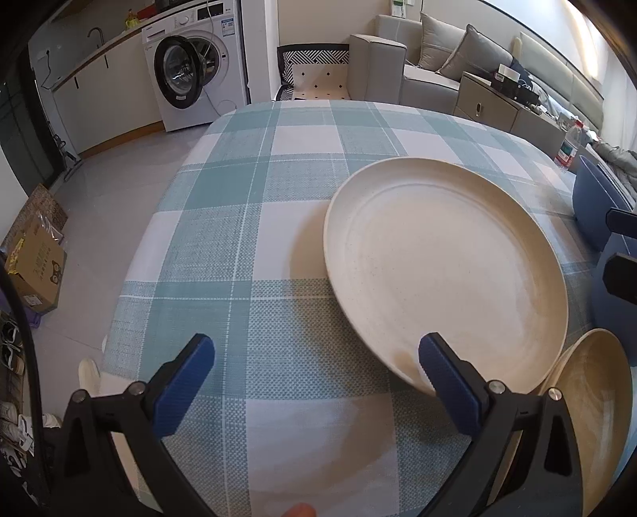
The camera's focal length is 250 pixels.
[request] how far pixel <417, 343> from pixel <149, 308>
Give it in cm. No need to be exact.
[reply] 17 centimetres
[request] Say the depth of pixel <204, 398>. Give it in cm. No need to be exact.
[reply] 11 centimetres
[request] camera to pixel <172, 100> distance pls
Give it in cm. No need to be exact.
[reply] 101 centimetres
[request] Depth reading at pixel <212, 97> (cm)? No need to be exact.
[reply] 112 centimetres
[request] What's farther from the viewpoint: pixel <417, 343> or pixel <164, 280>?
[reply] pixel <164, 280>
